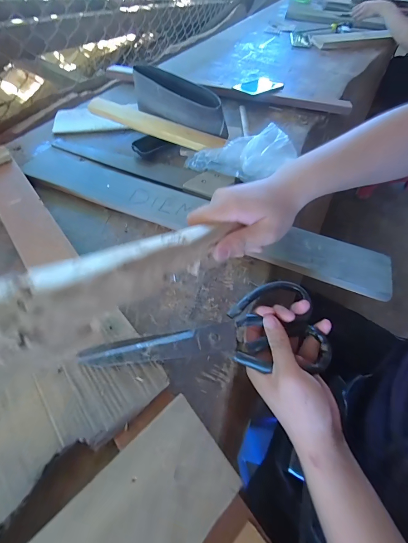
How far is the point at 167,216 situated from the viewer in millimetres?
451

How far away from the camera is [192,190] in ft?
1.588

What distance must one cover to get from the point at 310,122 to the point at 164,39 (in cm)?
94.2

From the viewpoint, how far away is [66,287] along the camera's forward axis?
178 mm

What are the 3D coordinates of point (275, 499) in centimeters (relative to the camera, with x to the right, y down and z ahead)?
(9.3, 29.3, 45.7)

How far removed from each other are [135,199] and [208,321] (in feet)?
0.799

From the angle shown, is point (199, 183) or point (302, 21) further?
point (302, 21)

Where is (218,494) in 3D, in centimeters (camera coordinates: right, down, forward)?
(0.9, 17.5, 27.6)

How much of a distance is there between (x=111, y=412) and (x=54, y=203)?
0.359 meters

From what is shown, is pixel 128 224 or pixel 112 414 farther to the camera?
pixel 128 224

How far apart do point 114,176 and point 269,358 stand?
1.323ft

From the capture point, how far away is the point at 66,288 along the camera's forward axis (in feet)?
0.583

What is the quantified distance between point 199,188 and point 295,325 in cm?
28.1

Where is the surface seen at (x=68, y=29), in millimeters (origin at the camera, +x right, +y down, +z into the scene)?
(-735, -1304, 1208)

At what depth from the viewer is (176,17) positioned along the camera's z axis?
41.84 inches

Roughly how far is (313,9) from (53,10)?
1.390 metres

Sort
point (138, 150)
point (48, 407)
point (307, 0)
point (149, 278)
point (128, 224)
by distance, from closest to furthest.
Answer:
point (149, 278) < point (48, 407) < point (128, 224) < point (138, 150) < point (307, 0)

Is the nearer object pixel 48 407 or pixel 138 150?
pixel 48 407

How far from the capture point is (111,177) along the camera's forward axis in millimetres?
494

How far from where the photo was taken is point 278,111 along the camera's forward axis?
685 mm

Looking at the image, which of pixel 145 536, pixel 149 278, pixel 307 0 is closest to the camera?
pixel 149 278

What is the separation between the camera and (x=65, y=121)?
0.599 metres

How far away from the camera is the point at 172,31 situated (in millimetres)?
1099
